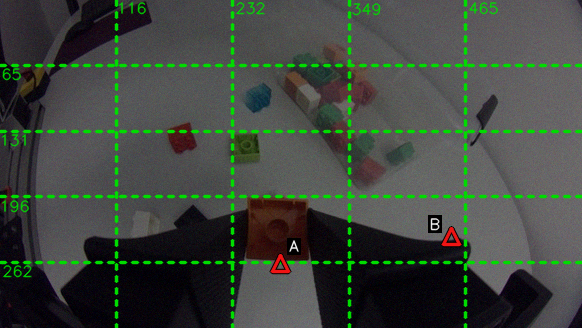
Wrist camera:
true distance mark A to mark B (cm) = 27.4
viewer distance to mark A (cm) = 22.7
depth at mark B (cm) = 27.5
